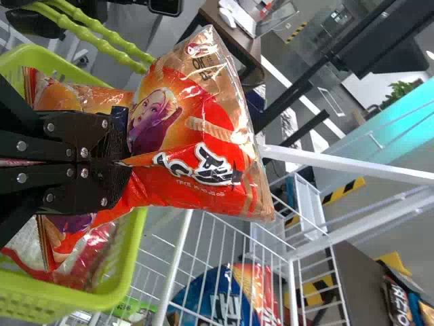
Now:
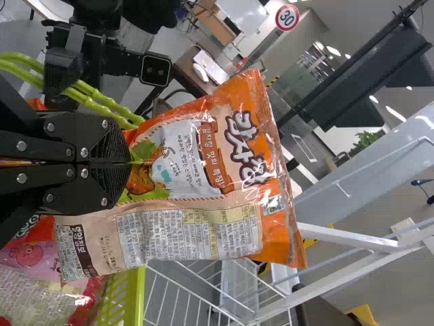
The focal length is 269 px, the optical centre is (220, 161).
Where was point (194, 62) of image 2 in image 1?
[220, 7]
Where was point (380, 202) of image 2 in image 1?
[416, 152]
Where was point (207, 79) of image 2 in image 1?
[234, 25]
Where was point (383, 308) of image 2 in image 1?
[413, 255]
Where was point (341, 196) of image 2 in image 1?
[373, 147]
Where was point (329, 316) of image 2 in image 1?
[358, 261]
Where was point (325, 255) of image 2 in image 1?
[354, 207]
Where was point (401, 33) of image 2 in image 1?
out of view
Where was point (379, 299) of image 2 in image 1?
[409, 247]
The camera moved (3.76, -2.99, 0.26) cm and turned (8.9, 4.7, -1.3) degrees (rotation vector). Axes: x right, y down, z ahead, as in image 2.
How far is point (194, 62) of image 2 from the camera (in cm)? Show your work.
Same point in image 1: (220, 7)
Lens distortion: small
Corrected for the turn = (220, 7) rotated by (-8.9, -4.7, 1.3) degrees = (201, 58)
Disparity in x = 201 - 194 = 7 px, too small to triangulate
Estimated depth ~ 135.8 cm
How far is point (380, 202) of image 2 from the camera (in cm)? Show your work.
Same point in image 1: (416, 152)
Lens distortion: small
Corrected for the turn = (416, 152) rotated by (-8.9, -4.7, 1.3) degrees = (385, 197)
Disparity in x = 385 - 380 = 5 px, too small to triangulate
Estimated depth ~ 172.5 cm
